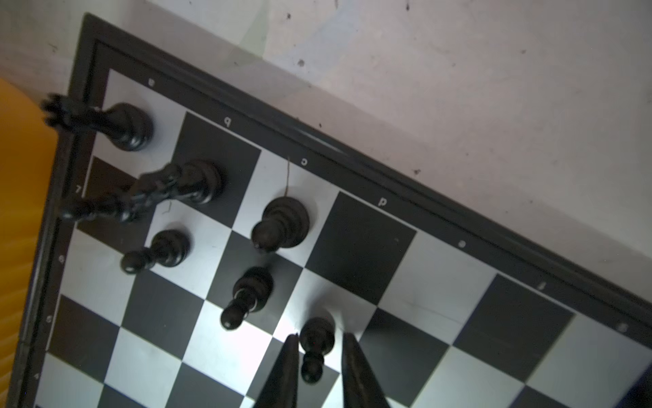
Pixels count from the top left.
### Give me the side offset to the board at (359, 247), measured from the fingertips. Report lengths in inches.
right by 0.7

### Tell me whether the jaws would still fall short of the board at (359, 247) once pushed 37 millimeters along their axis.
No

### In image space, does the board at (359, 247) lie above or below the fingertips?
Above

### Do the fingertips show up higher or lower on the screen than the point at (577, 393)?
Higher

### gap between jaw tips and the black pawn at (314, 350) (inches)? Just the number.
0.2

